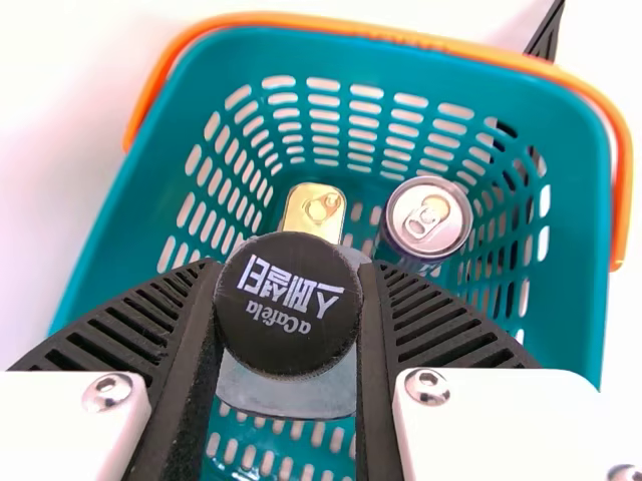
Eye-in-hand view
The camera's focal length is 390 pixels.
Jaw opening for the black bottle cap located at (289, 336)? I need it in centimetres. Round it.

4 centimeters

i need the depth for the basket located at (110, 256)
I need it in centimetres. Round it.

21 centimeters

